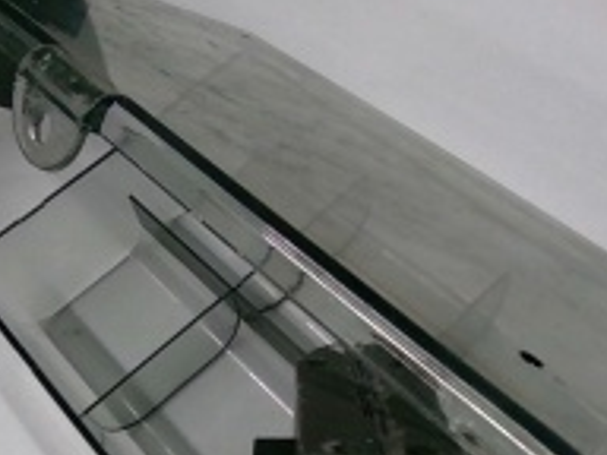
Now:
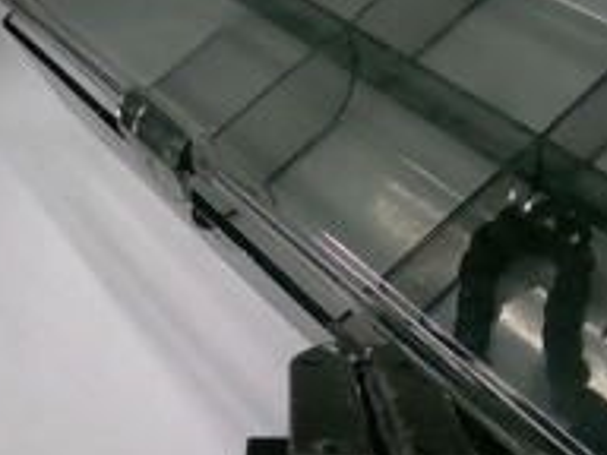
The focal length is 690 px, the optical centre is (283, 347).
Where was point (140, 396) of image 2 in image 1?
out of view
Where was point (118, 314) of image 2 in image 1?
out of view
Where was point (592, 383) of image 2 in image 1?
out of view
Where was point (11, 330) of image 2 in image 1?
out of view
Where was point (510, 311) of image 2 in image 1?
out of view
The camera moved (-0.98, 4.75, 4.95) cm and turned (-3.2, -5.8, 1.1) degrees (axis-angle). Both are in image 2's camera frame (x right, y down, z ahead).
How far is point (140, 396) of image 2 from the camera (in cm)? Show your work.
Same point in image 1: out of view, so can't triangulate
Estimated depth ≈ 17.1 cm
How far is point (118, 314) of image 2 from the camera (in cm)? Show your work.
Same point in image 1: out of view, so can't triangulate
Estimated depth ≈ 18.4 cm
